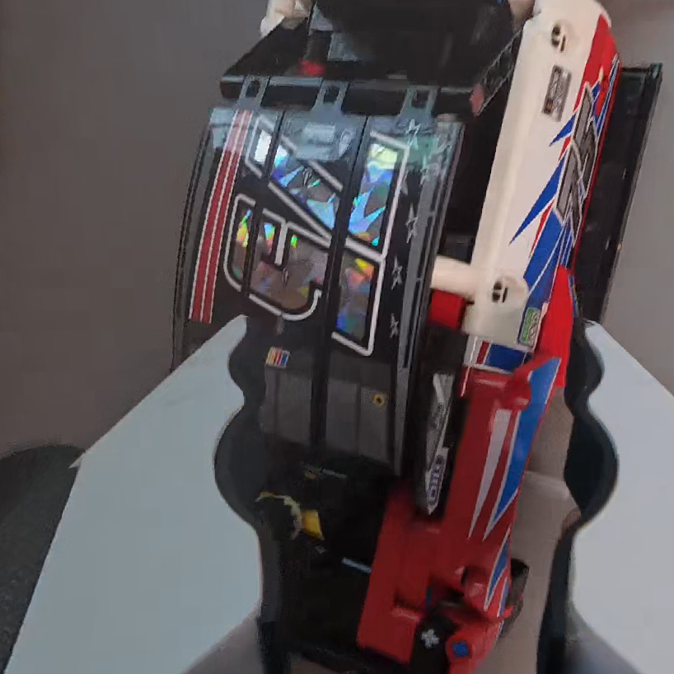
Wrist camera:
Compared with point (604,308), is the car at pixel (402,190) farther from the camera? no
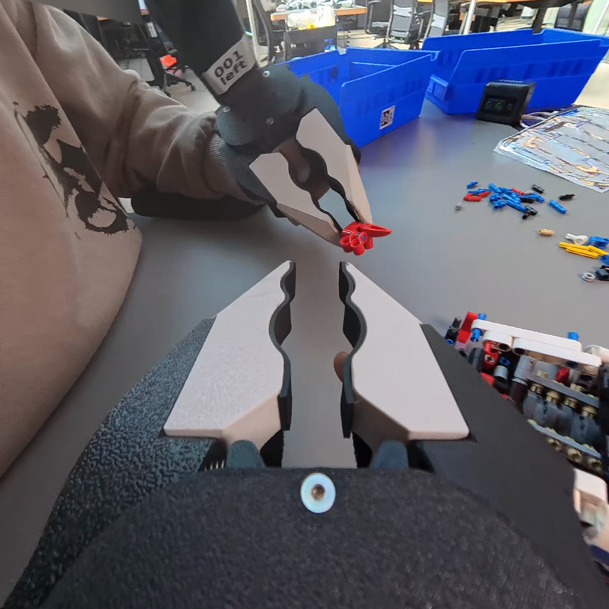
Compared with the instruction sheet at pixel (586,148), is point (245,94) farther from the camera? no
